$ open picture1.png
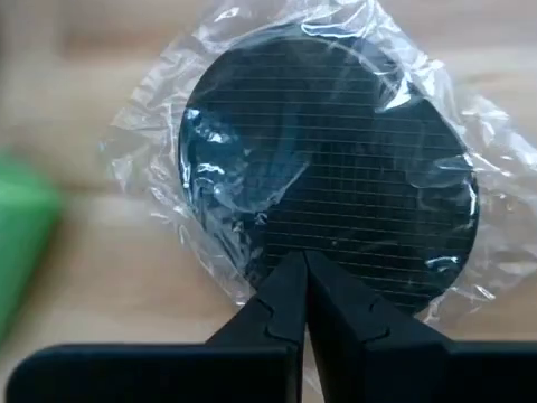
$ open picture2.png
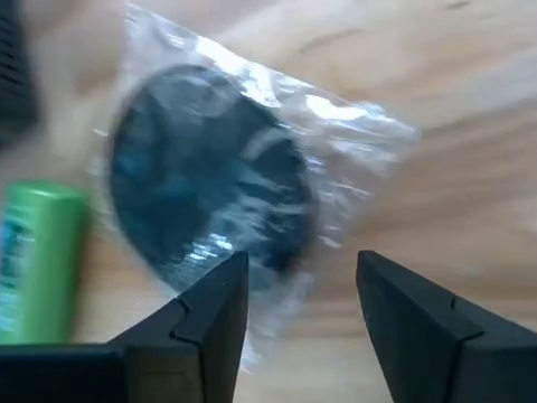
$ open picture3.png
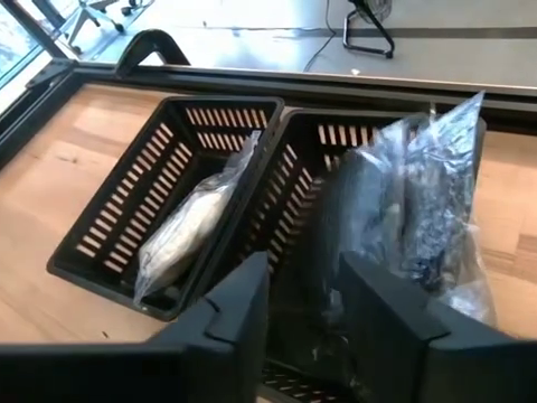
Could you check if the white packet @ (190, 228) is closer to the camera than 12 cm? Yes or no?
no

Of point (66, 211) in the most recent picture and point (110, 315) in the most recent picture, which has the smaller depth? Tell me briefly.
Point (110, 315) in the most recent picture is nearer.

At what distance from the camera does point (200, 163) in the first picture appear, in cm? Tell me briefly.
Maybe 11.5 cm.

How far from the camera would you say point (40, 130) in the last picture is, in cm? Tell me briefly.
I'd say 45.8 cm.

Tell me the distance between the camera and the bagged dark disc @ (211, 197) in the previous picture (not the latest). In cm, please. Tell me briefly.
13.2 cm or so.

